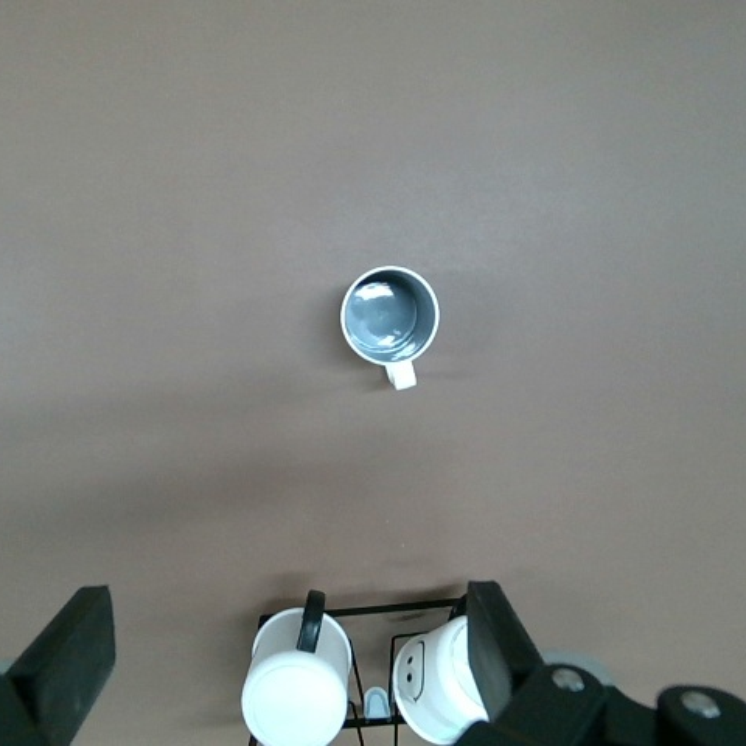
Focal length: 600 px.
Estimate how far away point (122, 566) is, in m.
0.634
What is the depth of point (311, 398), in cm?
61.0
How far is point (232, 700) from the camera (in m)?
0.651
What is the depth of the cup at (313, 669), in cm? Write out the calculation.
Real size: about 8.2 cm
Edges: (251, 664), (348, 673)
Size in pixels = sqrt((348 - 251)^2 + (673 - 664)^2) = 97 px
Depth = focal length * real size / size in pixels = 600 * 8.2 / 97 = 50.7 cm
